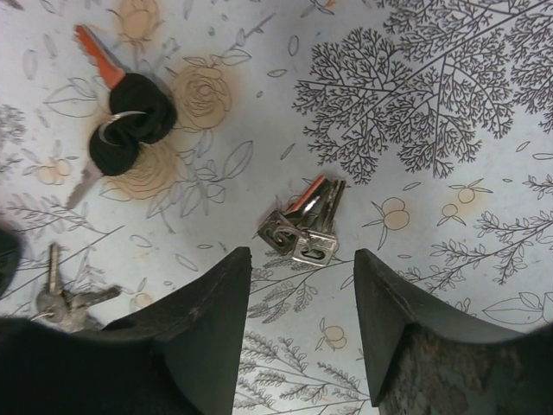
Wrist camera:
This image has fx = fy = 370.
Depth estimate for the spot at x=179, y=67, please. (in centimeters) The depth is 15.9 cm.
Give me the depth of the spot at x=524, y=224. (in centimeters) I'd estimate 14.9 cm.
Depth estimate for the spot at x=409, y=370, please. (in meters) Maybe 0.069 m.
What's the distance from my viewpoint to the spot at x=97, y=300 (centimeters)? That's 20.2 cm.
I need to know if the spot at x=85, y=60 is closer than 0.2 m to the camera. Yes
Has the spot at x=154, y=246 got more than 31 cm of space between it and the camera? No
